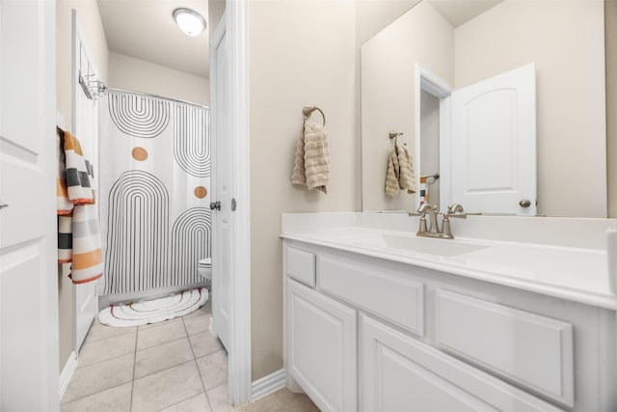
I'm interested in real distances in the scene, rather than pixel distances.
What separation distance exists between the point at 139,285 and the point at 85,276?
4.92 ft

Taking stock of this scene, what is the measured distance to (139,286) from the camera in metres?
2.41

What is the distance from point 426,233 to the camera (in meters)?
1.10

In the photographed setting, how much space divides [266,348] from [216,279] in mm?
672

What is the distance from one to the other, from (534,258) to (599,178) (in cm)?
30

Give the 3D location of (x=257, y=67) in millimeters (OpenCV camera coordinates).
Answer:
(-244, -670, 1224)

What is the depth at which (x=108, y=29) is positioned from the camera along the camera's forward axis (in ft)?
7.89

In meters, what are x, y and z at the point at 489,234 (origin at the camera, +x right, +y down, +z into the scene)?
(0.70, 0.11, 0.99)

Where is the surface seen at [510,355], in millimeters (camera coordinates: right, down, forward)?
(406, 301, 510)

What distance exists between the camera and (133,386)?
1297 millimetres

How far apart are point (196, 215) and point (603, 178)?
9.41 feet

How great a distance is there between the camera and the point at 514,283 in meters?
0.50

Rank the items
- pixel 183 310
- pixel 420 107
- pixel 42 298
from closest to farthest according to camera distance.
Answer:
pixel 42 298 → pixel 420 107 → pixel 183 310

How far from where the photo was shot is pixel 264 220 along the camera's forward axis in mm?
1244

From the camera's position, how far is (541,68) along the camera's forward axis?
0.85m

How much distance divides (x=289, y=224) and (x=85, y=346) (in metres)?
1.62

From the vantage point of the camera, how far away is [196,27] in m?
2.25

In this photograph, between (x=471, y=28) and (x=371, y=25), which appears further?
(x=371, y=25)

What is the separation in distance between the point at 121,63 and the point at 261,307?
3.15 metres

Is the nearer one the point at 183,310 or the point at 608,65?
the point at 608,65

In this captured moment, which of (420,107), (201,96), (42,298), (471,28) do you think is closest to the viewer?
(42,298)

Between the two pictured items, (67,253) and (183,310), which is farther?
(183,310)

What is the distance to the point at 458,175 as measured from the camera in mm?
1098
